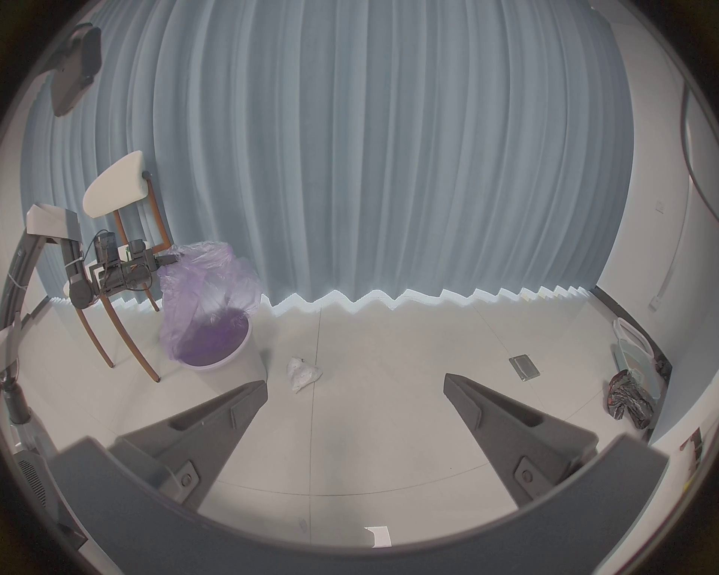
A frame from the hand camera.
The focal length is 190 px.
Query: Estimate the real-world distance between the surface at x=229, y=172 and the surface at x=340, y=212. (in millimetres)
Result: 481 millimetres
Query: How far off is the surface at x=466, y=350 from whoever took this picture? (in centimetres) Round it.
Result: 68 centimetres
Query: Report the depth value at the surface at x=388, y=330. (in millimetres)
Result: 787 millimetres
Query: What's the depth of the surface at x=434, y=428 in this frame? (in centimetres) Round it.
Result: 45 centimetres
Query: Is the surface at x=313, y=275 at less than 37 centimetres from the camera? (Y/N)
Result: N
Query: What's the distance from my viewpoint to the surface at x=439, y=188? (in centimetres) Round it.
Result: 66 centimetres
